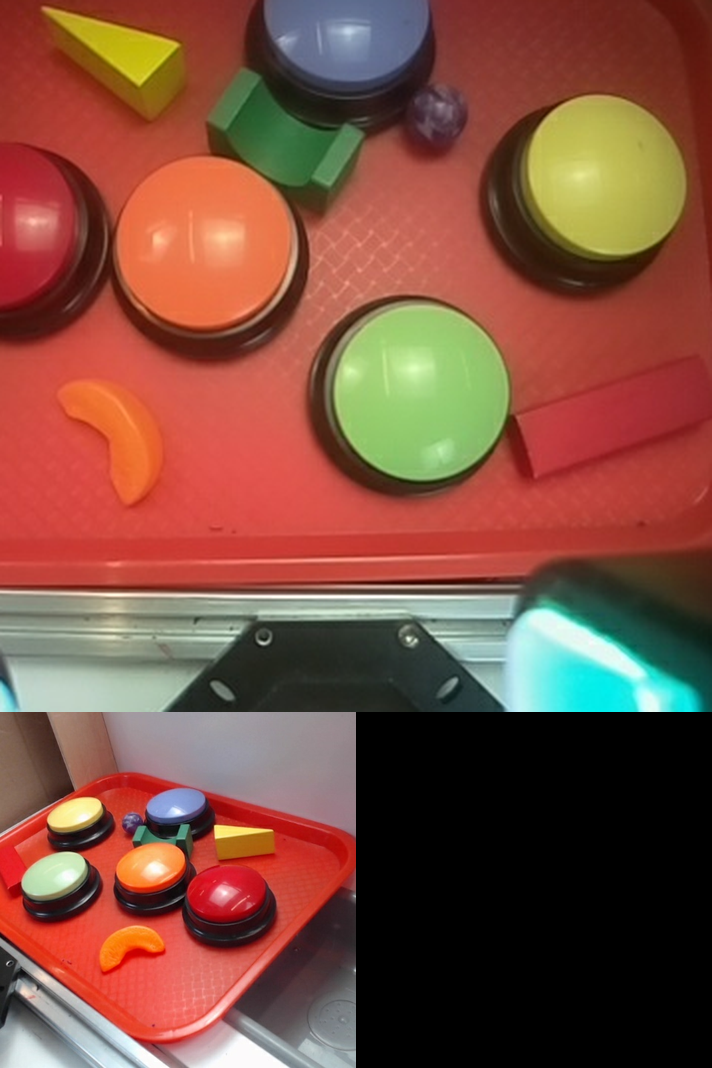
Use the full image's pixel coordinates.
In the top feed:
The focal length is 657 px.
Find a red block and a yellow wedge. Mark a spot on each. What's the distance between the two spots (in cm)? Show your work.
Red block: at (611, 417), depth ≈ 28.3 cm
Yellow wedge: at (122, 58), depth ≈ 26.4 cm
Difference in the image plane ≈ 25.8 cm
Depth difference = 28.3 - 26.4 = 1.9 cm
Distance = sqrt(difference in the image plane^2 + depth difference^2) = sqrt(25.8^2 + 1.9^2) = 25.9 cm
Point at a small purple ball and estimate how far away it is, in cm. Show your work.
Location: (433, 113)
Edges: (415, 138), (460, 93)
Span in the image = sqrt((460 - 415)^2 + (138 - 93)^2) = 64 px
True span ≈ 2.5 cm
Depth = focal length * true span / span in the image = 657 * 2.5 / 64 = 25.7 cm
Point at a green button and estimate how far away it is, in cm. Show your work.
Location: (417, 393)
Edges: (421, 300), (421, 482)
Span in the image = 482 - 300 = 182 px
True span ≈ 7.3 cm
Depth = focal length * true span / span in the image = 657 * 7.3 / 182 = 26.4 cm
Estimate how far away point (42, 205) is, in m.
0.255
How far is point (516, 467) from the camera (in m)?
0.289
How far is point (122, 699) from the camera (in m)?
0.280
